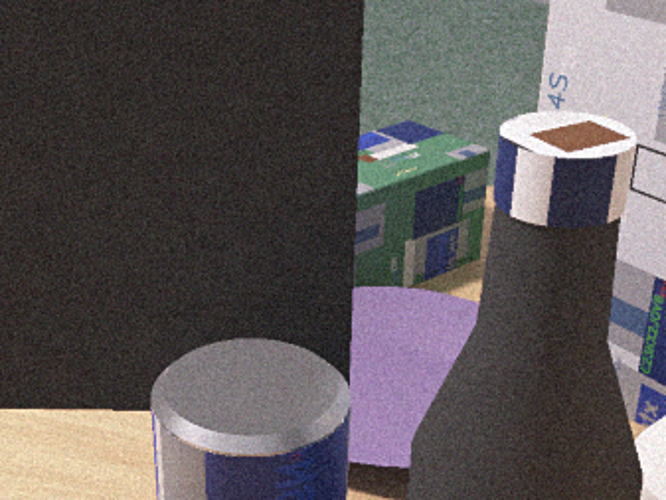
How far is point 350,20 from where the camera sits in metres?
0.376

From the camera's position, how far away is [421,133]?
71.7 centimetres

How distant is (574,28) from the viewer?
1.777 ft

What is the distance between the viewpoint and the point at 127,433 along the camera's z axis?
0.549m

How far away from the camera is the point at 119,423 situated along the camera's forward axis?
556 mm

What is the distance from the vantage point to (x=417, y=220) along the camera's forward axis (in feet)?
2.212

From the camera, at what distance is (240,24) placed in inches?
14.74

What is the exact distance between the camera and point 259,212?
40.5 centimetres

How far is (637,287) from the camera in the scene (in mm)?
552
